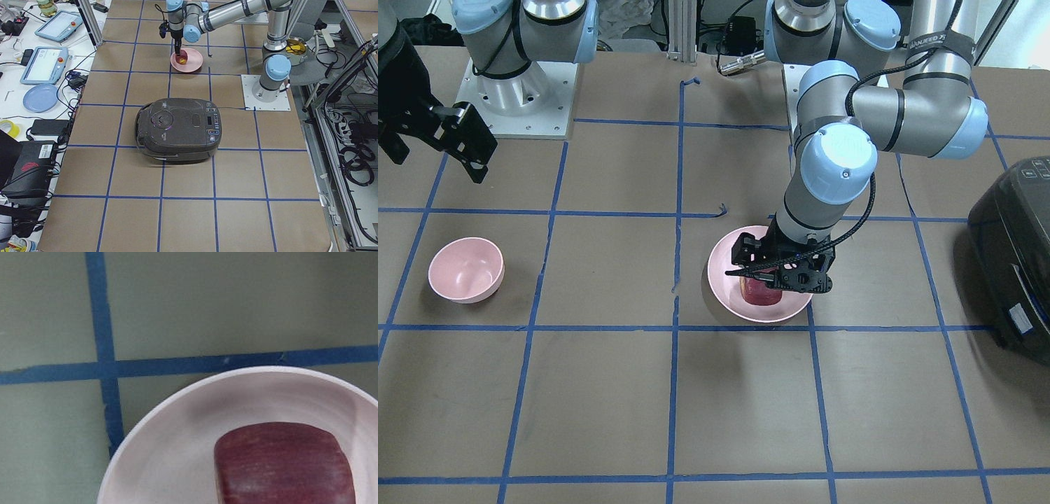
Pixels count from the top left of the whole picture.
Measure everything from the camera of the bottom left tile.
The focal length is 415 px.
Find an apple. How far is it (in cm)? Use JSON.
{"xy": [284, 495], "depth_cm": 18.4}
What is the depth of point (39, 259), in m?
0.22
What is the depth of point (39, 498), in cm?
25.8
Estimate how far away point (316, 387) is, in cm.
22.7
